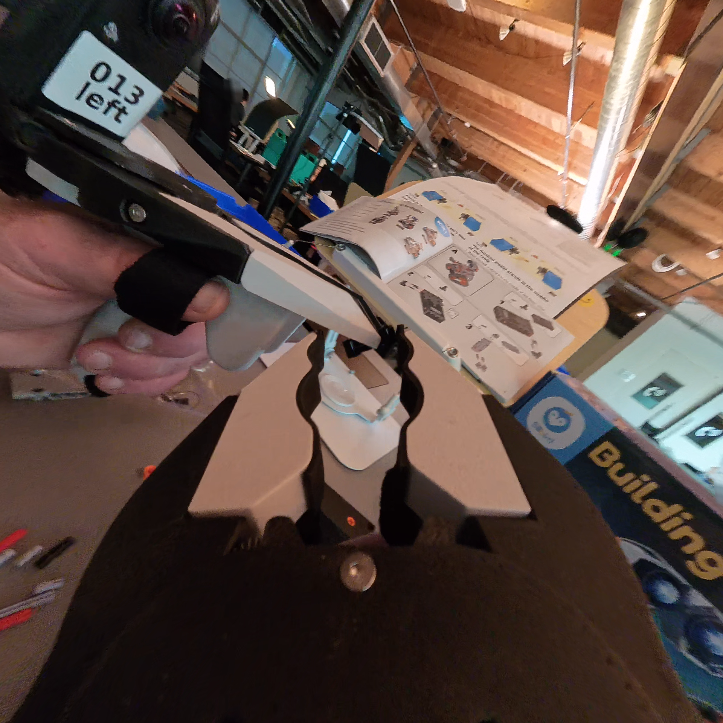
What's the z-distance of the spot at pixel x=484, y=411 from the camera? Tell me briefly. Answer: Depth: 0.087 m.
is the spot at pixel x=568, y=576 closer than 0.02 m to the camera Answer: no
distance camera the spot at pixel x=676, y=720
Tell me briefly. Answer: Roughly 0.039 m from the viewpoint.
Answer this for the image: the spot at pixel x=362, y=3 closer to the camera than the spot at pixel x=568, y=333? Answer: no
